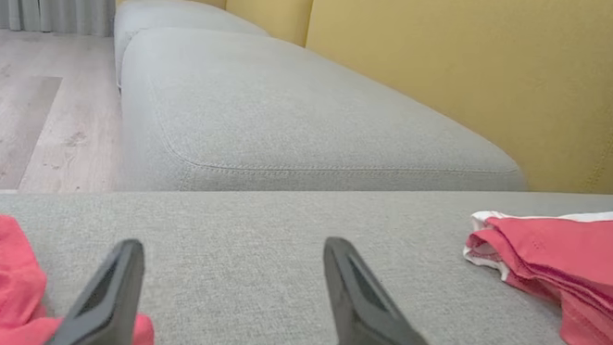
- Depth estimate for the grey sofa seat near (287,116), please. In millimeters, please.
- Depth: 651 mm.
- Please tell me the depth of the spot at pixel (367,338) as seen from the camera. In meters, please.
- I'd estimate 0.08 m.
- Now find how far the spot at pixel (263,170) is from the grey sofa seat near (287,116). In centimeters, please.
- About 13 cm.
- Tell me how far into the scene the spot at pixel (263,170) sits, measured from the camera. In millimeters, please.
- Around 547 mm.
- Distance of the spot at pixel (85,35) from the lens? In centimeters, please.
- Roughly 312 cm from the viewpoint.
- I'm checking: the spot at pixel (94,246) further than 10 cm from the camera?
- yep
